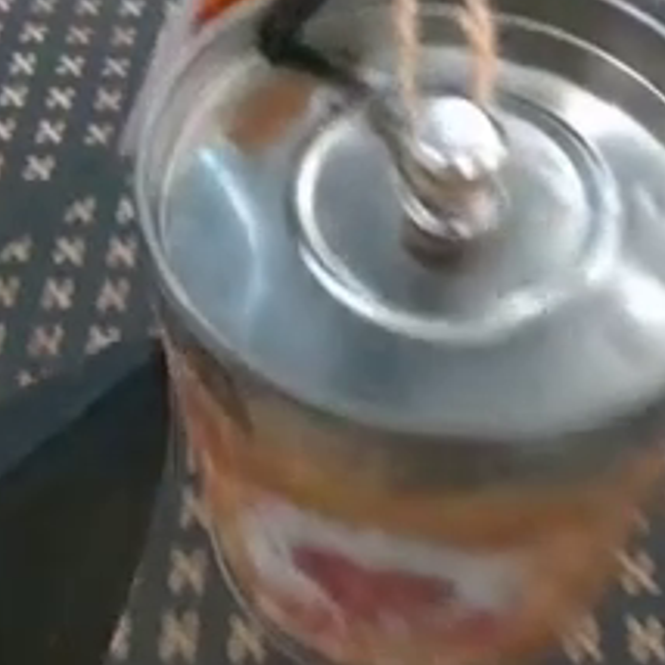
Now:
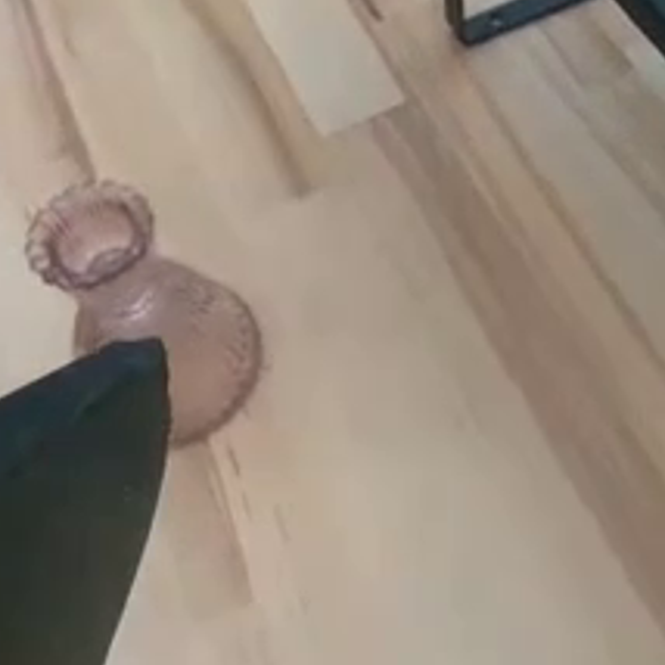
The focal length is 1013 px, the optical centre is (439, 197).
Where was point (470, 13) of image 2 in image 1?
out of view
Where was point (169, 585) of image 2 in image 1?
out of view
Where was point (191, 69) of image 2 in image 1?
out of view
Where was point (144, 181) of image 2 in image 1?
out of view
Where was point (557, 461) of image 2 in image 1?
out of view
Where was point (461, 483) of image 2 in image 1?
out of view
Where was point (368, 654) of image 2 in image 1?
out of view
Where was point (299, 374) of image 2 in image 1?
out of view
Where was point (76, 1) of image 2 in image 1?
out of view
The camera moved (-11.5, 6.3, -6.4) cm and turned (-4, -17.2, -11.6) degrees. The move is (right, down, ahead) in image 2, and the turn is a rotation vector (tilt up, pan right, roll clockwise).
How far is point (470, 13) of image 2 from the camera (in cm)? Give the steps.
Match in image 1: out of view, so can't triangulate
Depth ≈ 47.2 cm
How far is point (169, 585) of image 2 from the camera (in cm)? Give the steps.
Match in image 1: out of view, so can't triangulate
Depth ≈ 33.2 cm
